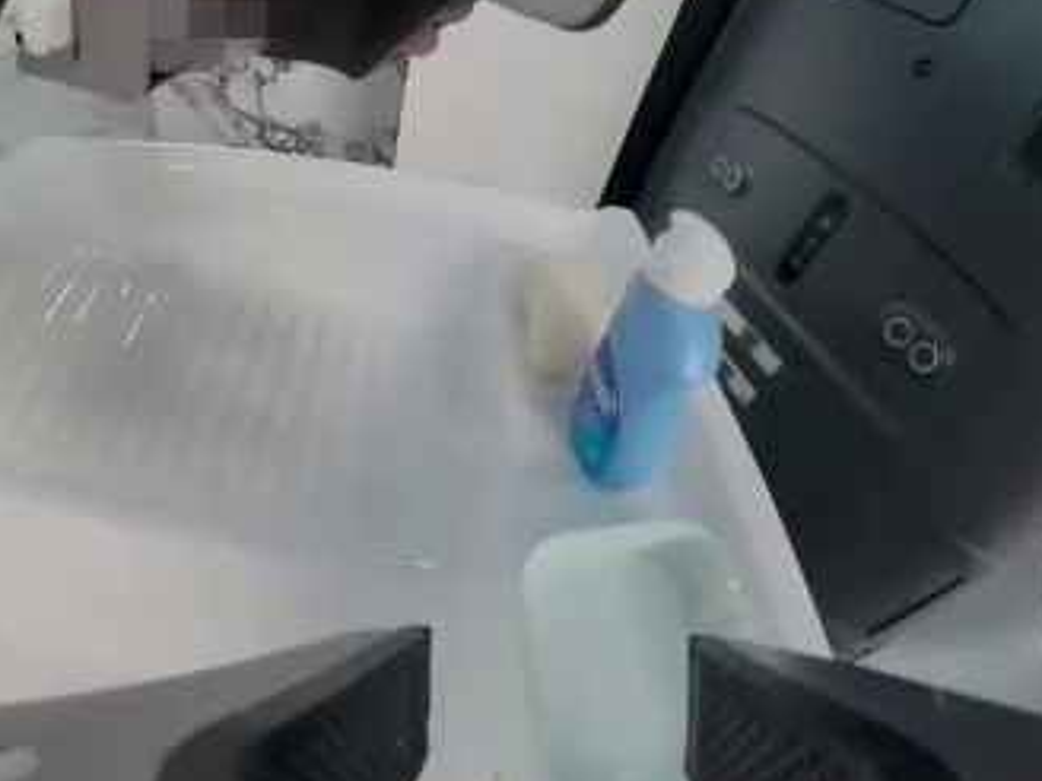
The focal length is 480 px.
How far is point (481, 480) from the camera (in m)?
0.221
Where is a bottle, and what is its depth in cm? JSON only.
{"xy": [659, 350], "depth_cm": 16.1}
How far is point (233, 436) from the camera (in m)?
0.212
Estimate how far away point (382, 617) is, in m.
0.183
